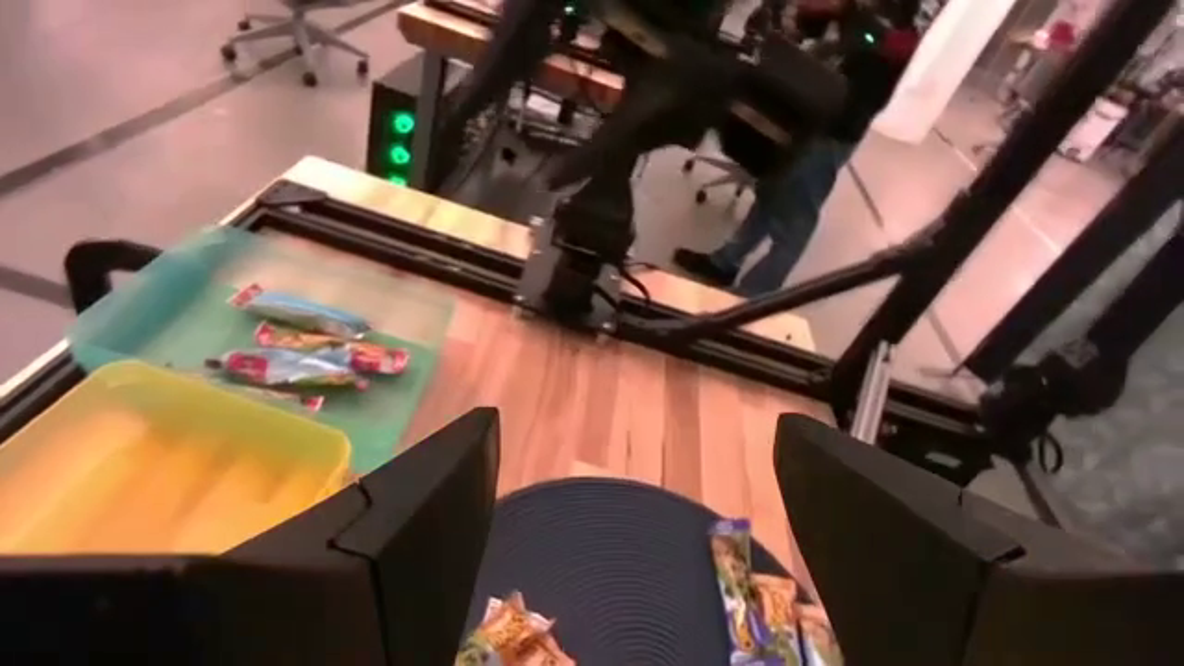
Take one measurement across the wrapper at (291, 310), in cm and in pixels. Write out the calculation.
Physical size ≈ 13.6 cm
Edge pixels: (237, 294), (364, 332)
Size in pixels = √((364 − 237)² + (332 − 294)²) = 133 px
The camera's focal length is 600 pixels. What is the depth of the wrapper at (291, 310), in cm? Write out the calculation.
Depth = focal length × physical size / size in pixels = 600 × 13.6 / 133 = 61.4 cm
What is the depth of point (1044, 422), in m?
0.800
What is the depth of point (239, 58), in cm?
336.5
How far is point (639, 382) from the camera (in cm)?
72.0
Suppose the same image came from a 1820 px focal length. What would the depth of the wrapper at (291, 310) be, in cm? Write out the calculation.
Depth = focal length × physical size / size in pixels = 1820 × 13.6 / 133 = 186.1 cm
